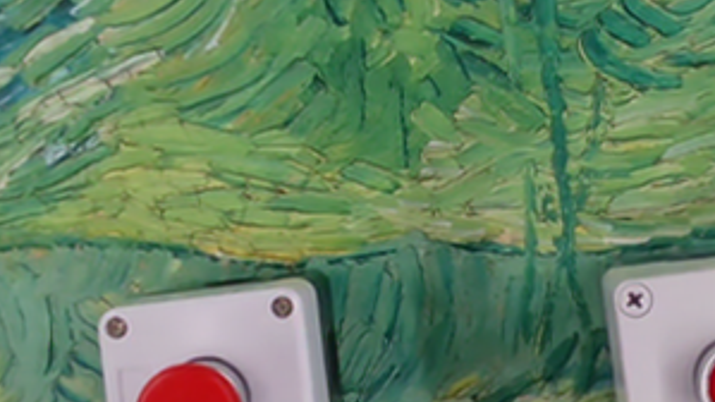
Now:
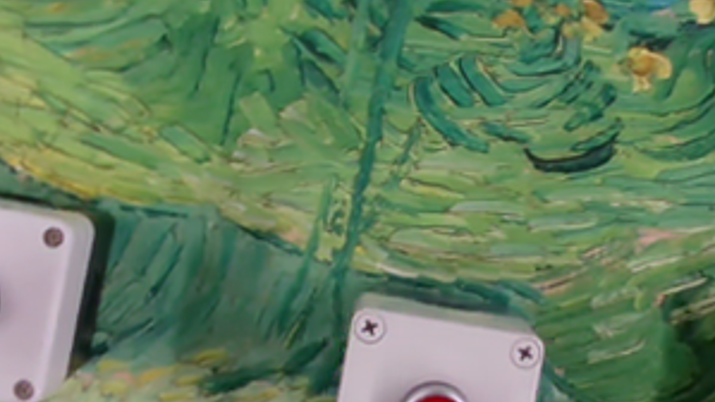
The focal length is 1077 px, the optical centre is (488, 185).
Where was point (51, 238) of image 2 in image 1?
[279, 308]
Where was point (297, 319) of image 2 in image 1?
[540, 321]
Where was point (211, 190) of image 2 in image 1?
[411, 216]
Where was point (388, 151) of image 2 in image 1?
[577, 119]
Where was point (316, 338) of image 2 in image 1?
[566, 335]
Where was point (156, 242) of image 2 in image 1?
[374, 286]
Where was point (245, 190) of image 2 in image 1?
[444, 205]
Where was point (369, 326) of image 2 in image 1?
[634, 299]
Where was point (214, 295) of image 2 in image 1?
[448, 323]
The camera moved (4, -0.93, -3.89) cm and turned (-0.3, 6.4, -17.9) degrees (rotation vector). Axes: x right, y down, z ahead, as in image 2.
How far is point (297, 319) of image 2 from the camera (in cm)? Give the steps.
Match in image 1: (540, 321)
Lens distortion: small
Without the rotation = (540, 321) rotated by (0.3, -6.4, 17.9) degrees = (378, 306)
Disparity in x = 378 - 297 = 81 px
Pixels from centre = 378 - 488 = -110 px
Depth = (focal length * move right - pixels from centre * move ahead) / disparity = (1077 * 4 - (-110) * (-3.89)) / 81 = (4308 - 427.9) / 81 = 3880.1 / 81 = 47.9 cm
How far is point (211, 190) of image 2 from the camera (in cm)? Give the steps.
Match in image 1: (411, 216)
Lens distortion: small
Without the rotation = (411, 216) rotated by (0.3, -6.4, 17.9) degrees = (286, 166)
Disparity in x = 286 - 211 = 75 px
Pixels from centre = 286 - 488 = -202 px
Depth = (focal length * move right - pixels from centre * move ahead) / disparity = (1077 * 4 - (-202) * (-3.89)) / 75 = (4308 - 785.78) / 75 = 3522.22 / 75 = 47.0 cm
